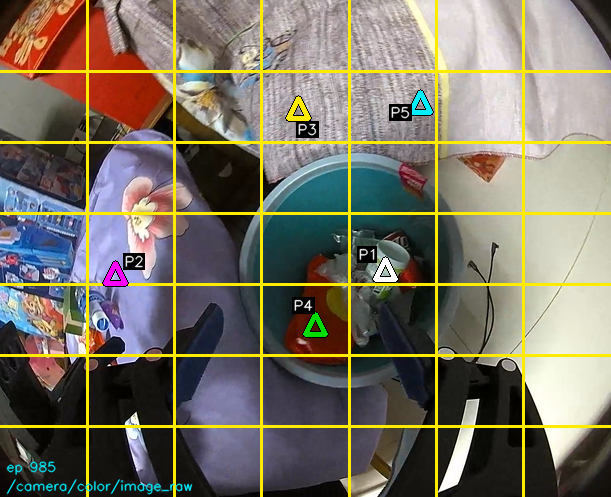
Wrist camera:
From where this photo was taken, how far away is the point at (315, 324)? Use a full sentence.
Measured from the camera, the point at (315, 324) is 27.4 cm away.

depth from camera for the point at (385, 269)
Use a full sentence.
The distance from the camera to the point at (385, 269) comes out to 30.9 cm.

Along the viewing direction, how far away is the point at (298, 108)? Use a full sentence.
The z-distance from the camera to the point at (298, 108) is 24.2 cm.

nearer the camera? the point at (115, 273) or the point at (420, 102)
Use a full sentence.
When the point at (115, 273) and the point at (420, 102) are compared by distance to the camera, the closer is the point at (420, 102).

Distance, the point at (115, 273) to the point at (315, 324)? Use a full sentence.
Between the point at (115, 273) and the point at (315, 324), the distance is 36.2 cm.

